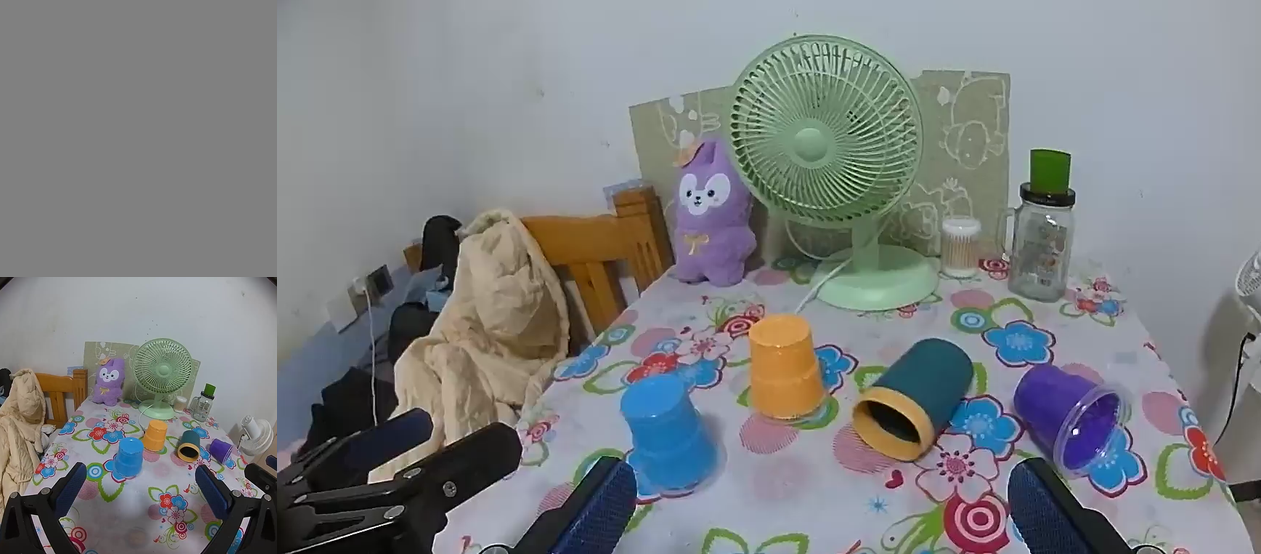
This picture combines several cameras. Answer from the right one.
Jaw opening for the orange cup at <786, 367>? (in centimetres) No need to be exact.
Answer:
6
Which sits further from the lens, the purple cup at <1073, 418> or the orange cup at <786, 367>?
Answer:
orange cup
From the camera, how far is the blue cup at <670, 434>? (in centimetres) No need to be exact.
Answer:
31
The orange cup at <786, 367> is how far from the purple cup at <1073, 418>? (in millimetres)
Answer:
228
